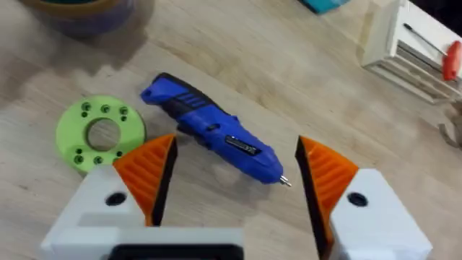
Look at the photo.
### the screwdriver how wide
I need it in cm.
5.1

### How far do you reckon the green disc at x=102, y=133 is from the screwdriver at x=213, y=133 in cm?
13.2

